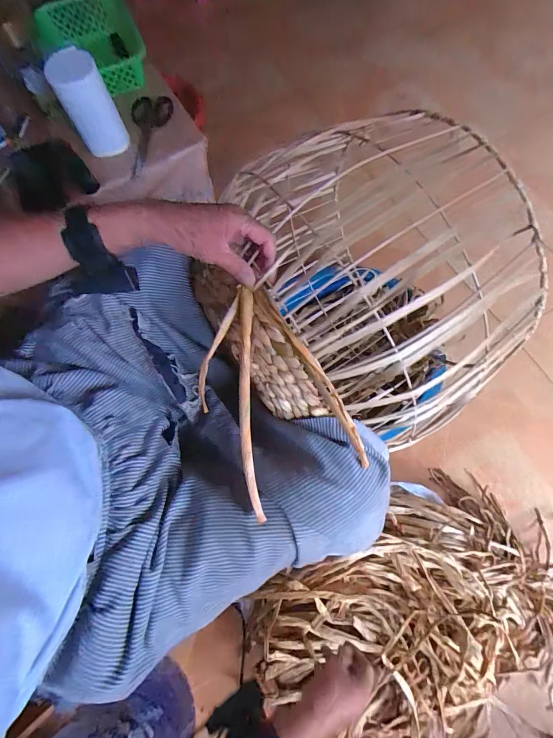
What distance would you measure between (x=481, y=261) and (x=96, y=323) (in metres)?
0.504

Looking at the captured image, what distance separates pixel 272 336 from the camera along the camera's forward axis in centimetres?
41.0

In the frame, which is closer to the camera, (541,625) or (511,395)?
(541,625)

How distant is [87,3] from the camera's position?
0.669 meters

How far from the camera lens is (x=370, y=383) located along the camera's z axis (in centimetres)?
40.5

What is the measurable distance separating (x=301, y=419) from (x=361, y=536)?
0.157 m

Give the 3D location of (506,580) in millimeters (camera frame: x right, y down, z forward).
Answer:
(444, 407, 652)

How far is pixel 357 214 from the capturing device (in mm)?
375

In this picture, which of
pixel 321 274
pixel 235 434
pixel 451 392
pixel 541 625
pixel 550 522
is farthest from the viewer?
pixel 550 522

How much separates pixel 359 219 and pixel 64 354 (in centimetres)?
42.5

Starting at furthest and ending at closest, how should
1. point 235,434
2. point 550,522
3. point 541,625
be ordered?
point 550,522
point 541,625
point 235,434

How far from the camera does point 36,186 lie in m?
0.659

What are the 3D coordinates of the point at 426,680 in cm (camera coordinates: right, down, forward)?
(27.0, 55.8, 60.7)

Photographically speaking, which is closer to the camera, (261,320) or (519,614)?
(261,320)

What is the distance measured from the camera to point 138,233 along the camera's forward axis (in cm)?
37.2

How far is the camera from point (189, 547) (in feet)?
1.307

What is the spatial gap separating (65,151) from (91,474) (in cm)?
62.5

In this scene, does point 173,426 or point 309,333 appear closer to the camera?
point 309,333

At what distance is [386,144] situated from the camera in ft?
1.337

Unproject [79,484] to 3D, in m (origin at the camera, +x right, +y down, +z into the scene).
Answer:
(-0.196, 0.116, 0.338)

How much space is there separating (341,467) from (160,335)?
342 millimetres

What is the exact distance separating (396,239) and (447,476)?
69.4 centimetres

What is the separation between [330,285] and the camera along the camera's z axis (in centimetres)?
37.8
